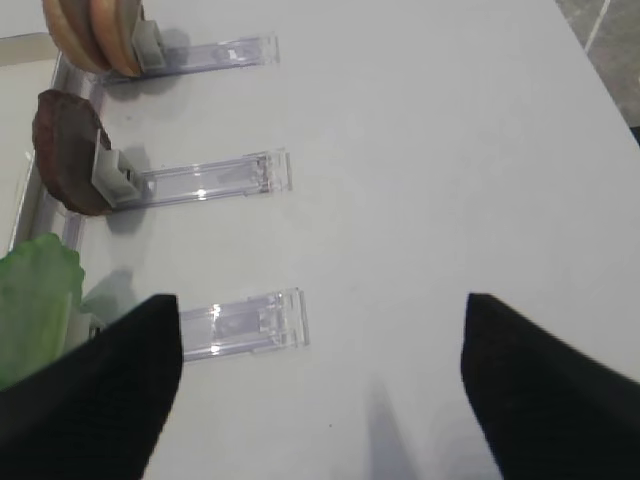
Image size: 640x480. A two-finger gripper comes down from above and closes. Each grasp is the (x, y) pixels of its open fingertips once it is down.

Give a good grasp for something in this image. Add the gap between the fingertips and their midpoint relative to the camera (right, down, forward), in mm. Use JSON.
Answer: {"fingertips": [[29, 135], [113, 129]], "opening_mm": 59, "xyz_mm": [-175, -64, 343]}

